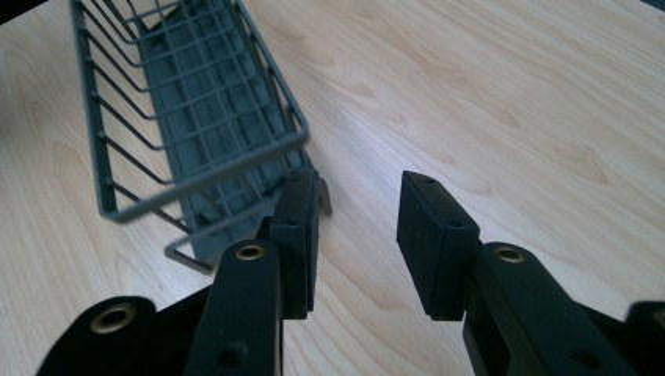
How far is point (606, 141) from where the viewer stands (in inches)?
9.44

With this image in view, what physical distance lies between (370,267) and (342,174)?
6.9 centimetres

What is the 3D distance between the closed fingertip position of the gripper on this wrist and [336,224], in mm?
121

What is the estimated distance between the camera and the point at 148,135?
10.97 inches

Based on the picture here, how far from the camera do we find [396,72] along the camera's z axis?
0.283 metres

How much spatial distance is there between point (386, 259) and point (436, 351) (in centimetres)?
6.0

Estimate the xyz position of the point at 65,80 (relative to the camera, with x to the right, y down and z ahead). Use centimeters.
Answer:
(-24.8, -9.9, 31.4)

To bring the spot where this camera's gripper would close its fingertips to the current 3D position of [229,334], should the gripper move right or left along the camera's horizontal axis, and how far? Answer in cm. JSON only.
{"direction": "left", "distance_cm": 2.4}

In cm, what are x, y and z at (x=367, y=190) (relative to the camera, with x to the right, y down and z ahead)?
(2.5, 0.2, 24.1)

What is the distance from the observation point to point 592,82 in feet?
0.862

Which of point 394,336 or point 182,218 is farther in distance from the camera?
point 182,218

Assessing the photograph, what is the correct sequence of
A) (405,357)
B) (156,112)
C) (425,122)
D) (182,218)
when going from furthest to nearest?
1. (156,112)
2. (425,122)
3. (182,218)
4. (405,357)

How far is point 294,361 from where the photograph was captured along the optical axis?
7.84 inches

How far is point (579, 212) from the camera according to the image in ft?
0.723

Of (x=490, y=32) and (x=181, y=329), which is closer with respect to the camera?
(x=181, y=329)

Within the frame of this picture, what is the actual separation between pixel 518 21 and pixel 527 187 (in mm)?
163

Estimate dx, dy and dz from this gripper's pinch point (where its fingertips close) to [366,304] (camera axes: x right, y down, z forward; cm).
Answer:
(1.2, 6.5, 9.6)

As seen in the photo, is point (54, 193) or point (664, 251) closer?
point (664, 251)

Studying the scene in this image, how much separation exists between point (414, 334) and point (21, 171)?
12.74 inches

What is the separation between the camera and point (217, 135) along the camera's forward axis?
24.9cm

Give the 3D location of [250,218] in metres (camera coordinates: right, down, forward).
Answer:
(-0.053, 0.020, 0.220)

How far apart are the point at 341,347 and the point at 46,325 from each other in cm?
19.1

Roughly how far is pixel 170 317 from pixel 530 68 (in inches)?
12.18

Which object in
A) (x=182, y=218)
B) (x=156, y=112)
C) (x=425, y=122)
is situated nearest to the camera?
(x=182, y=218)

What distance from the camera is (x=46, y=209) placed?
25.6cm

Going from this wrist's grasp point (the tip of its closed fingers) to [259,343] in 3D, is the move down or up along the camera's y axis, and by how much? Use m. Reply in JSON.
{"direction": "down", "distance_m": 0.016}

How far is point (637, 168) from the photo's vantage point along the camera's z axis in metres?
0.230
